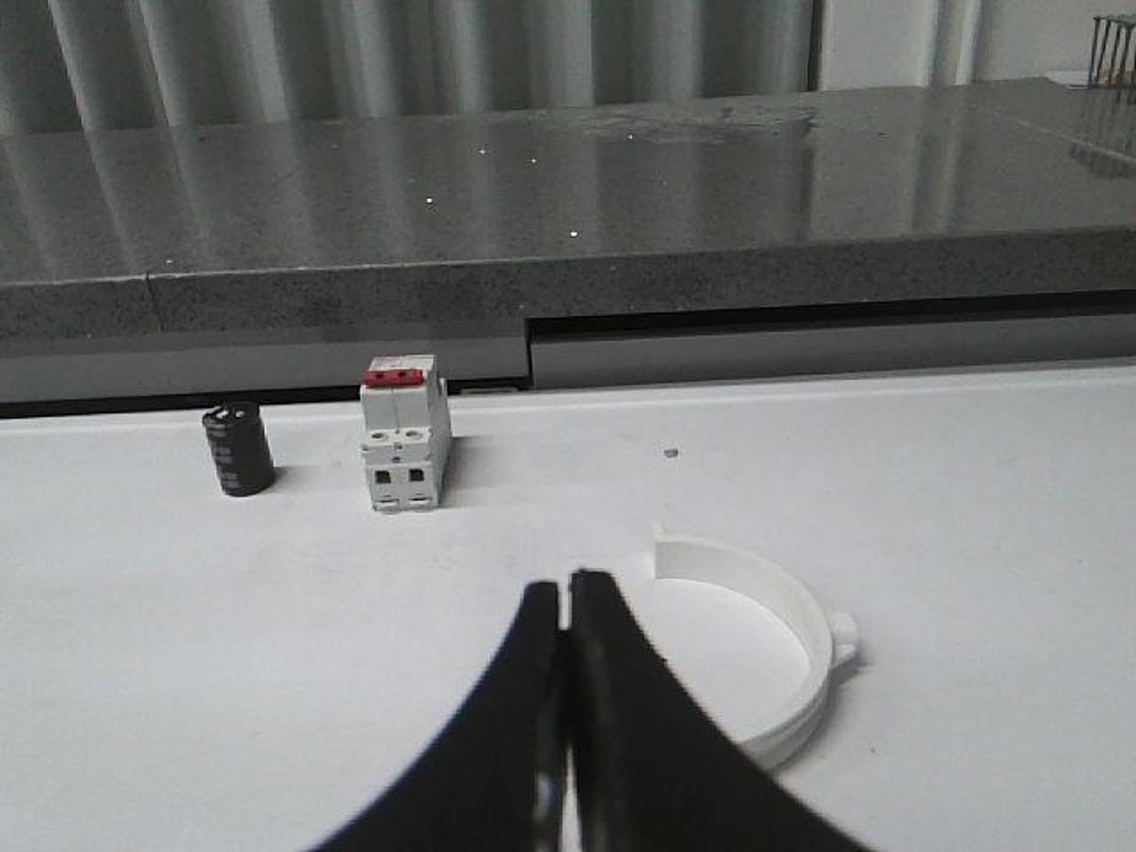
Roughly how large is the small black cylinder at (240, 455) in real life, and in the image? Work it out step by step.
Actual span ≈ 5.3 cm
Endpoints: (227, 403), (251, 494)
Span in pixels = √((251 − 227)² + (494 − 403)²) = 94 px
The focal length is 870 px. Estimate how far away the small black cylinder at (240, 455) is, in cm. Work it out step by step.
Depth = focal length × actual span ÷ span in pixels = 870 × 5.3 ÷ 94 = 49.1 cm
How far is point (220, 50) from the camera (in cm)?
103.9
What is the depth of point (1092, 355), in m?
0.580
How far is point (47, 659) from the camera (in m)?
0.386
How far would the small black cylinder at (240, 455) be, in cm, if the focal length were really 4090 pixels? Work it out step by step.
Depth = focal length × actual span ÷ span in pixels = 4090 × 5.3 ÷ 94 = 230.6 cm
